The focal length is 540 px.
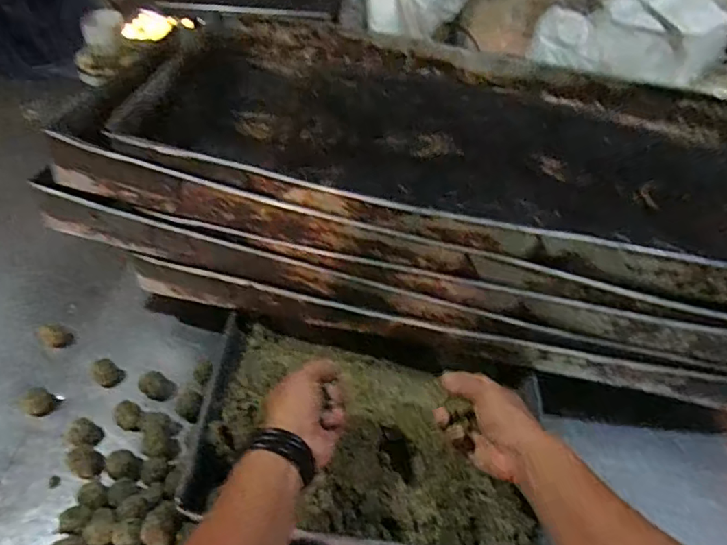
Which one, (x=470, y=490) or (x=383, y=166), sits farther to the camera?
(x=383, y=166)

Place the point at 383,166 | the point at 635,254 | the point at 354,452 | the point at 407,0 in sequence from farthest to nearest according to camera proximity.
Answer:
the point at 407,0 > the point at 383,166 > the point at 354,452 > the point at 635,254

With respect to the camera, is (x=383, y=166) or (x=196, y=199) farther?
(x=383, y=166)

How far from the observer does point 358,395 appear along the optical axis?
2.099 ft

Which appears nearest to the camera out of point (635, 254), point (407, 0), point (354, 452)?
point (635, 254)

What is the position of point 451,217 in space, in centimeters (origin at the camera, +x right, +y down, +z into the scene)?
(8.2, -5.2, 51.5)

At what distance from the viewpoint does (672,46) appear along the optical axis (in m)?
2.120

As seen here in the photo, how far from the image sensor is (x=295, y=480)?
1.373ft

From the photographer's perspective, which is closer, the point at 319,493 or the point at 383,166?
the point at 319,493

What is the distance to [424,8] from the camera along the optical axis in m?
2.159

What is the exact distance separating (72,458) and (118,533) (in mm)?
128

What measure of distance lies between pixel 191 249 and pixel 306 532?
1.059 ft

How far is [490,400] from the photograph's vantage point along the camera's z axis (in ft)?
1.685

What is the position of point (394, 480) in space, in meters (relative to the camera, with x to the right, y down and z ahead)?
(0.031, 0.214, 0.555)

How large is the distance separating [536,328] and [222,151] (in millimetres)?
406

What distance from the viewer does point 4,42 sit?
2060 mm

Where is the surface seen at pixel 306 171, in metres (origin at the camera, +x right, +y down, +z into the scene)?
(-0.065, -0.115, 0.618)

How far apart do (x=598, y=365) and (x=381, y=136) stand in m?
0.367

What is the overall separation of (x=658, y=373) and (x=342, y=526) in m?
0.380

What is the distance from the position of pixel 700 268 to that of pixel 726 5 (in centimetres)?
217.2

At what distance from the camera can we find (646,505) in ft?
2.047

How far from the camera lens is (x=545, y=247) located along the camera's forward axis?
529 mm

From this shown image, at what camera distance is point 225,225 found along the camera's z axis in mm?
567
